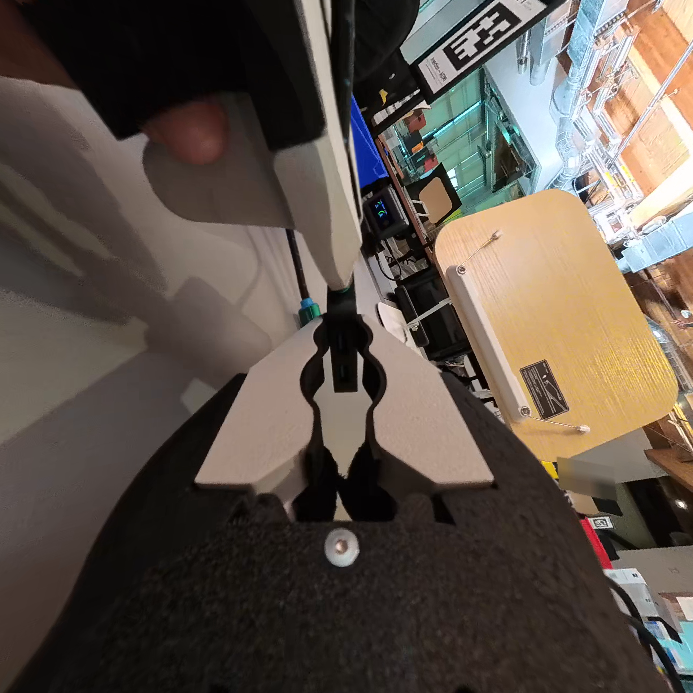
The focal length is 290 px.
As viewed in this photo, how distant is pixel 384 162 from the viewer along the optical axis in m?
2.382

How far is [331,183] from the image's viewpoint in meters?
0.079

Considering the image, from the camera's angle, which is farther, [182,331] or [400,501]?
[182,331]

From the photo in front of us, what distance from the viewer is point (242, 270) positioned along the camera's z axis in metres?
0.214

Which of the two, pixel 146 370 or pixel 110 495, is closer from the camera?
pixel 110 495

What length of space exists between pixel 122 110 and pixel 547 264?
47.4 centimetres

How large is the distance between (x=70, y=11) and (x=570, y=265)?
0.506 meters

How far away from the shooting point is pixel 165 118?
0.231 ft

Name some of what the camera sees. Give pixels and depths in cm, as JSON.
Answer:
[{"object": "switch", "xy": [342, 360], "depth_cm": 13.8}]

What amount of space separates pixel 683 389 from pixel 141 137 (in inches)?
242.30

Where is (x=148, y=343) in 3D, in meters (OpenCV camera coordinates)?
(-0.091, -0.002, 0.134)

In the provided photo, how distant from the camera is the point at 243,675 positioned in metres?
0.037

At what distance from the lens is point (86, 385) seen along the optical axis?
108 mm

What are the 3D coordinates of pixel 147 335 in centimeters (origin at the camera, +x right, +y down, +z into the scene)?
(-9.2, -0.5, 13.5)

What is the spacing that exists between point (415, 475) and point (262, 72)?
0.092m

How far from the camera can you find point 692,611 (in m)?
3.715

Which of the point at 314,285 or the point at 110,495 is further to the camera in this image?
the point at 314,285

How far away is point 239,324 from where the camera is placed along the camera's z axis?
0.189m
